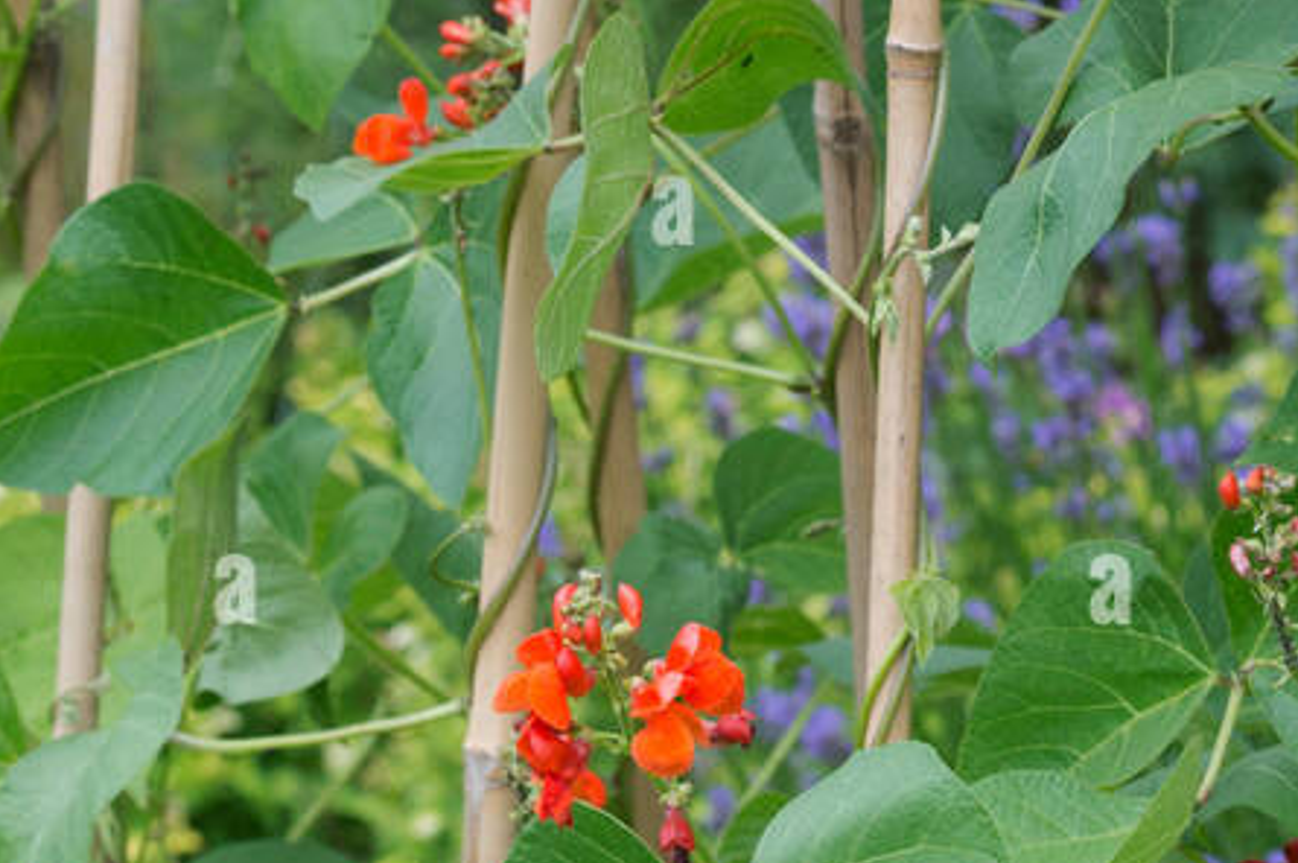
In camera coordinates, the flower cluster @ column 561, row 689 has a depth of 5.9 ft.
